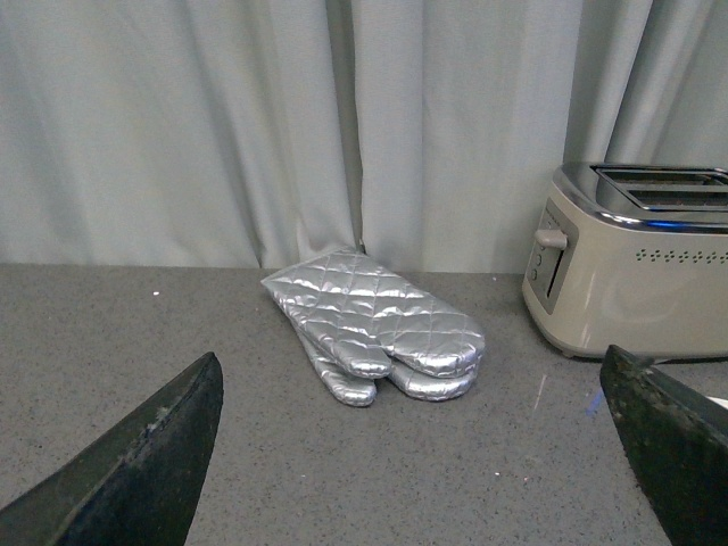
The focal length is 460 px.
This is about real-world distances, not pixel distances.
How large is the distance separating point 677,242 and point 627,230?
4.7 centimetres

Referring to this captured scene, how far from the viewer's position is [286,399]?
46.4cm

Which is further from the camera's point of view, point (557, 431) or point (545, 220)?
point (545, 220)

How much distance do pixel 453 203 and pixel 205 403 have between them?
57.2 cm

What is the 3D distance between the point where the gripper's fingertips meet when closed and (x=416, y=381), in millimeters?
376

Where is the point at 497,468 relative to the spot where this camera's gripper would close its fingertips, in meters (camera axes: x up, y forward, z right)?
(-0.149, 0.299, 0.109)

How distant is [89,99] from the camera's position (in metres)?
0.55

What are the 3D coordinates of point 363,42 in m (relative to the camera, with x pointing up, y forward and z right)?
(0.259, 0.494, 0.000)

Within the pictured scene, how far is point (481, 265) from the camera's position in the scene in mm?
675

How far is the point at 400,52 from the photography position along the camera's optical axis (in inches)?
19.71

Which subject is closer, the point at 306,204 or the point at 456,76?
the point at 456,76

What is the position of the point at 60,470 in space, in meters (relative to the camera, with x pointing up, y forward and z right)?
(-0.028, 0.066, -0.044)

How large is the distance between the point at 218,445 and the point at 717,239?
498 mm

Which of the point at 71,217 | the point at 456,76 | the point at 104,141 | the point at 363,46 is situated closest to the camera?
the point at 363,46

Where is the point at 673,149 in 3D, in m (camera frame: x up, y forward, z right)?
(0.178, 0.613, 0.423)

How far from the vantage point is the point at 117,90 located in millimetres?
541

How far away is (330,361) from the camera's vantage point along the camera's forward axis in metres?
0.49

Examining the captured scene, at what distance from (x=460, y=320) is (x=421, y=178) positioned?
0.20 metres

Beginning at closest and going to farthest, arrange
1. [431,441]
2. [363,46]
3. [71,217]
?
[431,441] < [363,46] < [71,217]

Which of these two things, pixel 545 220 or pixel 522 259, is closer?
pixel 545 220

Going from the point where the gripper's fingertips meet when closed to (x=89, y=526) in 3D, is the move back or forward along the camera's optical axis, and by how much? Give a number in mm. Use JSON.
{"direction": "back", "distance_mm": 43}

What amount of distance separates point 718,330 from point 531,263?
20.6cm

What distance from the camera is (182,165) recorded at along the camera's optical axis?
1.942ft

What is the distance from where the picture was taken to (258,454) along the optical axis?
407mm

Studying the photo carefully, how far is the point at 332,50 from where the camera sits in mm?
529

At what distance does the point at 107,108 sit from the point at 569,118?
22.58 inches

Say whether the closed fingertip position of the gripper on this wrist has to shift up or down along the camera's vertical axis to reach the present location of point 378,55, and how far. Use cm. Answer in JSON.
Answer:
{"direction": "up", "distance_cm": 26.7}
